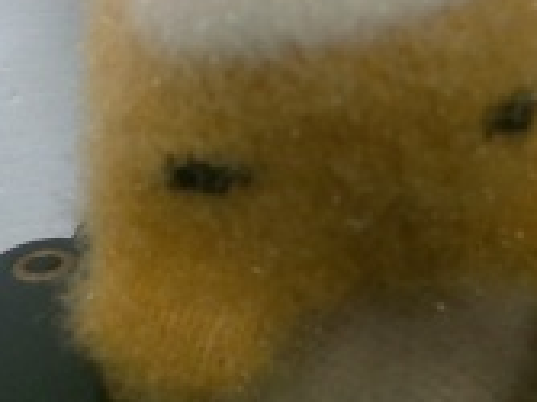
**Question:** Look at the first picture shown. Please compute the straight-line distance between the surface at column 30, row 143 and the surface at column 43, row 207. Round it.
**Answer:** 0.01 m

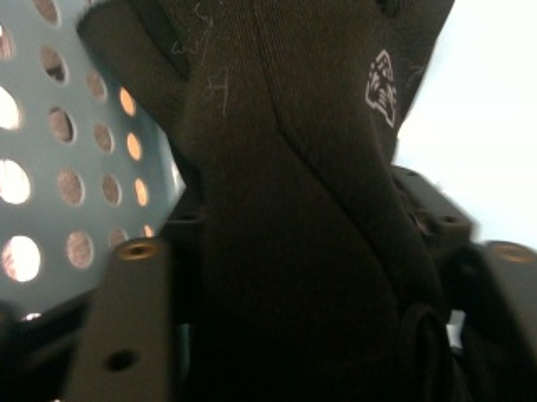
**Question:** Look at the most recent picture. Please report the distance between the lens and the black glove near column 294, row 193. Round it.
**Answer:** 0.07 m

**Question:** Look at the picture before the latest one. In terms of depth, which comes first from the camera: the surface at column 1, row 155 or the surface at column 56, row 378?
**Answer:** the surface at column 56, row 378

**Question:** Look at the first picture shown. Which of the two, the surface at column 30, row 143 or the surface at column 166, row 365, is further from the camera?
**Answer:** the surface at column 30, row 143

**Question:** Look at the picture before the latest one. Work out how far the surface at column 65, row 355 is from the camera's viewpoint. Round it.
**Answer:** 0.07 m

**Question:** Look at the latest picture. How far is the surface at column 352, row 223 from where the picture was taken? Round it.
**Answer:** 0.07 m

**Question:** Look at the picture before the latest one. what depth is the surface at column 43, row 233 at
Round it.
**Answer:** 0.11 m

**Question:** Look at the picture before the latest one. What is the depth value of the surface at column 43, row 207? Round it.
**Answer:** 0.12 m

